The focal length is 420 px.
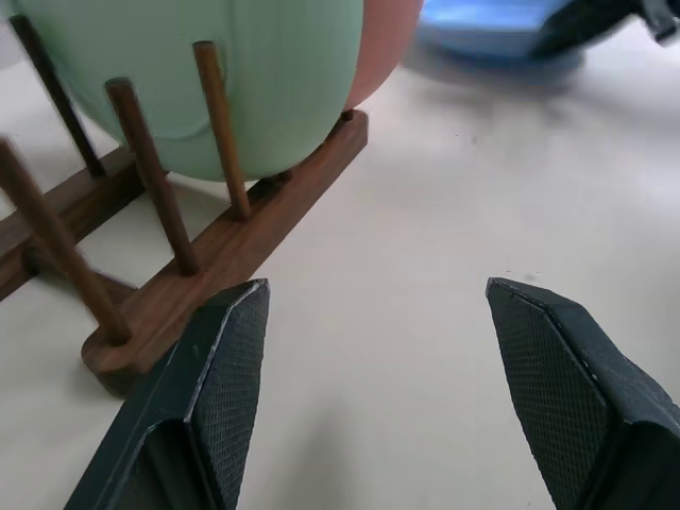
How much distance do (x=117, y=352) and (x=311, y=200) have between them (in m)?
0.126

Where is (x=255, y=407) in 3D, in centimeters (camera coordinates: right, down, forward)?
(-1.8, 3.2, 9.0)

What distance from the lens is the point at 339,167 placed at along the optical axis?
254 millimetres

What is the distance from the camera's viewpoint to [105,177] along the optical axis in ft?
0.747

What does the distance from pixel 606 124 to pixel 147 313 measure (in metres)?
0.316

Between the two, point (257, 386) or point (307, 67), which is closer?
point (257, 386)

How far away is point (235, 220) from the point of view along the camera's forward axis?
196mm

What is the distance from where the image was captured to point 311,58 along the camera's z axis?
14.5 cm

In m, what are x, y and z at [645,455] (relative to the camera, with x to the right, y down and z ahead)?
(0.042, 0.027, 0.057)

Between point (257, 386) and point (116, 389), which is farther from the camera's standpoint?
point (116, 389)

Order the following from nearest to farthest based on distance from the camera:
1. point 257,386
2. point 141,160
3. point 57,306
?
1. point 257,386
2. point 141,160
3. point 57,306

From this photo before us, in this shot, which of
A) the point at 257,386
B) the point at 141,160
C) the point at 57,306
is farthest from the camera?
the point at 57,306

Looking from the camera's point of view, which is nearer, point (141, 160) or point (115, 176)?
point (141, 160)

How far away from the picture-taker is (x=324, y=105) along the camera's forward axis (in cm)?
16.5

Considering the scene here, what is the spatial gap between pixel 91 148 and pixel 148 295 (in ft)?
0.365

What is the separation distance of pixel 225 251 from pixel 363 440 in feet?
0.317

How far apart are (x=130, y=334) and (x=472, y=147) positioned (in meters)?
0.230

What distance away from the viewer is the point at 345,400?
15.4 centimetres

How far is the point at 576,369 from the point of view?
2.57 inches

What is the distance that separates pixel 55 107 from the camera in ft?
0.677

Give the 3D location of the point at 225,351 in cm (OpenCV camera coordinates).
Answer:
(-2.0, 1.6, 7.2)

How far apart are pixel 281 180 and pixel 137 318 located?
98 millimetres

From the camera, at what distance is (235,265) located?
18.6 centimetres
